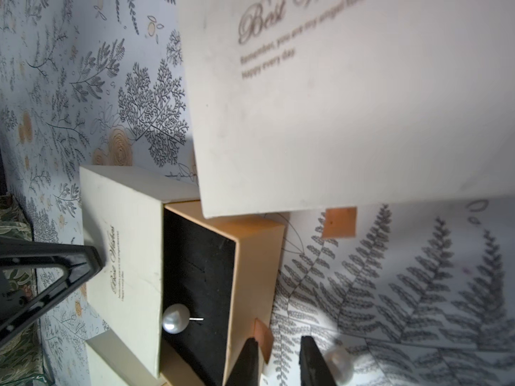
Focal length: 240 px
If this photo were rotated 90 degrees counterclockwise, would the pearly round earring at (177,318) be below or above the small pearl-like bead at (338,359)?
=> Below.
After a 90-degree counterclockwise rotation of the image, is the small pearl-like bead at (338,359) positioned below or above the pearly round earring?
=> Above.
